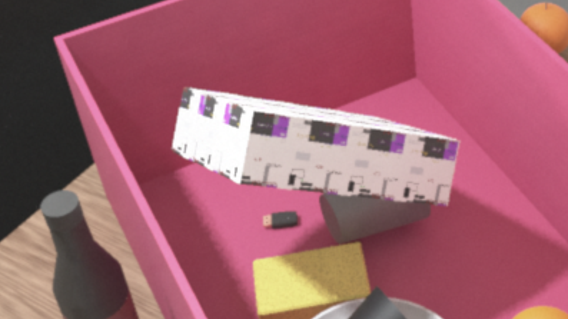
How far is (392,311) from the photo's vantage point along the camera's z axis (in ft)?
3.063

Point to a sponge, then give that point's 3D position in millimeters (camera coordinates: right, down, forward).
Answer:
[308,285], at (24, 122, 1070)

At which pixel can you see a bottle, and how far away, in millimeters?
(96,305), 954 millimeters

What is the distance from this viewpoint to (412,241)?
3.724 ft

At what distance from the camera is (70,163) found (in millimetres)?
1562

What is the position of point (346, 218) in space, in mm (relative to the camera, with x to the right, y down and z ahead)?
(63, 59, 1096)

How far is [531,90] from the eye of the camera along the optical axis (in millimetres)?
1050

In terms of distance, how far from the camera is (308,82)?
4.150 feet

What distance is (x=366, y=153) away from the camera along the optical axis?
0.935 m

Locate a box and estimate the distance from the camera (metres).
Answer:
(314, 149), 0.912 metres

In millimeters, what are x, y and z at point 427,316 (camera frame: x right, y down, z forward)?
(133, 147, 1017)

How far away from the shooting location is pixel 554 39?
1291 millimetres

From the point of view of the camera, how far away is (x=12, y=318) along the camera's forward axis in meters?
1.140
